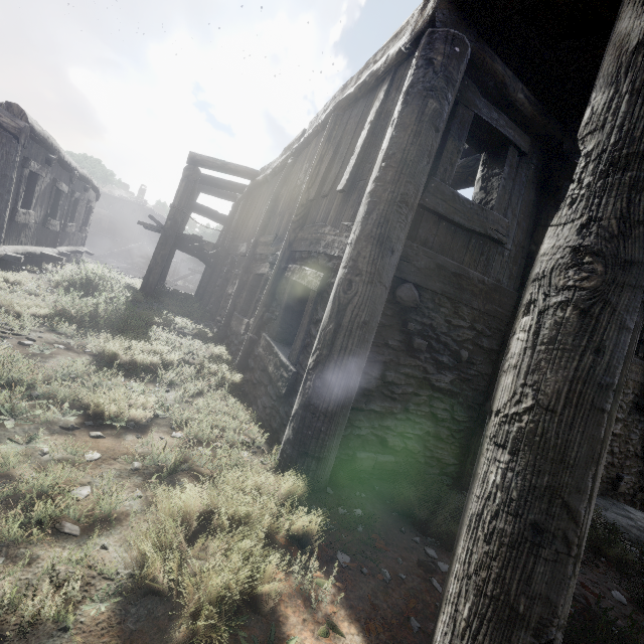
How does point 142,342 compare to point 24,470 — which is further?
point 142,342

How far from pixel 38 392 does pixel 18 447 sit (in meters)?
0.92

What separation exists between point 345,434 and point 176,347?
405 centimetres

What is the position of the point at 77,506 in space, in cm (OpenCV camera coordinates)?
(-142, 107, 187)

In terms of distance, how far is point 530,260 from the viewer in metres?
4.28

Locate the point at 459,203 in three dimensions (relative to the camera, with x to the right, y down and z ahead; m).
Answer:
(1.56, -1.34, 3.65)

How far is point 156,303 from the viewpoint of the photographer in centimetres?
1012

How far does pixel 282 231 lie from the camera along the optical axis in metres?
6.34

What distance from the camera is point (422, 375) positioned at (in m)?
3.87

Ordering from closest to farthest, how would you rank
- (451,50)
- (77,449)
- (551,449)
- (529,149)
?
1. (551,449)
2. (77,449)
3. (451,50)
4. (529,149)

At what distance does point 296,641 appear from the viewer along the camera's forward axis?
1569mm

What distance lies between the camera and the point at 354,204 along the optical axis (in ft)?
12.2

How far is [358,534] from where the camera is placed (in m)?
2.49

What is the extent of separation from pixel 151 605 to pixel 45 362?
10.8ft

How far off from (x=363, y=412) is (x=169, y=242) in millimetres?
10186

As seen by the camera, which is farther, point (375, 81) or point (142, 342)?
point (142, 342)

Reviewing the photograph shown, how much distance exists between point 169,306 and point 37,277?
3.14m

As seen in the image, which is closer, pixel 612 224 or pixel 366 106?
pixel 612 224

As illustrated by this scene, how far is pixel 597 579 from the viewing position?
10.4ft

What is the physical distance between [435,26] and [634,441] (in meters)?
8.31

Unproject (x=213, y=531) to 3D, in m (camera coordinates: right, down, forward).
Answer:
(-0.71, 1.38, 2.12)

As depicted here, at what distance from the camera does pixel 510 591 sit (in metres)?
1.22

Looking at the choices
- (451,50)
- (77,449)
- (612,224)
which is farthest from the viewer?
(451,50)
